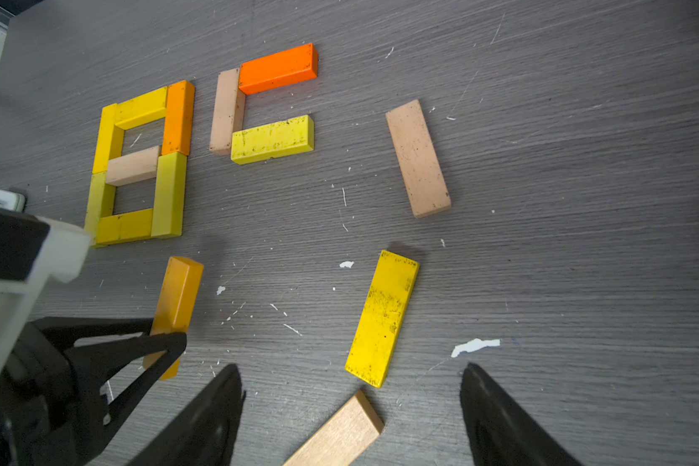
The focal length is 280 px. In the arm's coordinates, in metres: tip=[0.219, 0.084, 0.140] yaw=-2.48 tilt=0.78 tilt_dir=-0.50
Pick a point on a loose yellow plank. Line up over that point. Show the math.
Loose yellow plank: pixel (383, 316)
Spot straight below the gripper: (423, 329)
Gap right in the picture ≈ -0.027 m
Gap up in the picture ≈ 0.009 m
Picture right, in the arm's axes = (cos(yaw), sin(yaw)) = (cos(-2.48), sin(-2.48)) = (-0.789, -0.614)
Picture up, in the arm's axes = (-sin(yaw), cos(yaw)) = (0.614, -0.789)
Move = gap right × picture right + gap up × picture up = -0.027 × (-0.789, -0.614) + 0.009 × (0.614, -0.789) = (0.027, 0.009) m
New position = tip + move = (0.219, 0.084) + (0.027, 0.009) = (0.246, 0.093) m
Distance to move = √(0.027² + 0.009²) = 0.028 m
Lined up to begin with (within 0.02 m)? 0.028 ≥ 0.02, so no
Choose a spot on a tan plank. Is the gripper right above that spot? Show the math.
Tan plank: pixel (343, 433)
Spot straight below the gripper: (423, 329)
Gap right in the picture ≈ -0.060 m
Gap up in the picture ≈ -0.070 m
Picture right, in the arm's axes = (cos(yaw), sin(yaw)) = (cos(-2.48), sin(-2.48)) = (-0.789, -0.614)
Picture up, in the arm's axes = (-sin(yaw), cos(yaw)) = (0.614, -0.789)
Move = gap right × picture right + gap up × picture up = -0.060 × (-0.789, -0.614) + (-0.070) × (0.614, -0.789) = (0.004, 0.092) m
New position = tip + move = (0.219, 0.084) + (0.004, 0.092) = (0.223, 0.176) m
Distance to move = √(0.004² + 0.092²) = 0.092 m
Lined up (within 0.02 m)? 0.092 ≥ 0.02, so no
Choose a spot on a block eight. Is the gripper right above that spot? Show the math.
Block eight: pixel (172, 193)
Spot straight below the gripper: (423, 329)
Gap right in the picture ≈ -0.268 m
Gap up in the picture ≈ 0.124 m
Picture right, in the arm's axes = (cos(yaw), sin(yaw)) = (cos(-2.48), sin(-2.48)) = (-0.789, -0.614)
Picture up, in the arm's axes = (-sin(yaw), cos(yaw)) = (0.614, -0.789)
Move = gap right × picture right + gap up × picture up = -0.268 × (-0.789, -0.614) + 0.124 × (0.614, -0.789) = (0.288, 0.067) m
New position = tip + move = (0.219, 0.084) + (0.288, 0.067) = (0.507, 0.151) m
Distance to move = √(0.288² + 0.067²) = 0.296 m
Lined up (within 0.02 m)? 0.296 ≥ 0.02, so no
